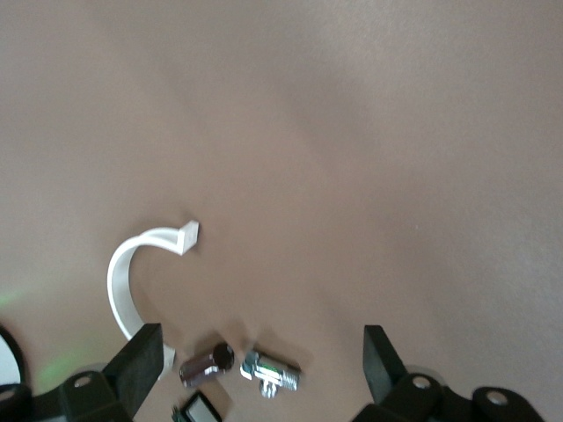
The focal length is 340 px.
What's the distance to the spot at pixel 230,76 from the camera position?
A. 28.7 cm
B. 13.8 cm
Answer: A
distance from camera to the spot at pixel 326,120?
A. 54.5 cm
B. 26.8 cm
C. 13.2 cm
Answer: B
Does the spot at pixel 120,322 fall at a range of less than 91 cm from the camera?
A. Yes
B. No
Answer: A
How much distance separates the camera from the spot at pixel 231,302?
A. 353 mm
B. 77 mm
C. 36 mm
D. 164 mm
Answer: A
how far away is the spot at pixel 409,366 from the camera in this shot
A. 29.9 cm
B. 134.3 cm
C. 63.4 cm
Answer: A
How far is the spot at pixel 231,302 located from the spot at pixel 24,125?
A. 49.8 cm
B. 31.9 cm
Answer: B
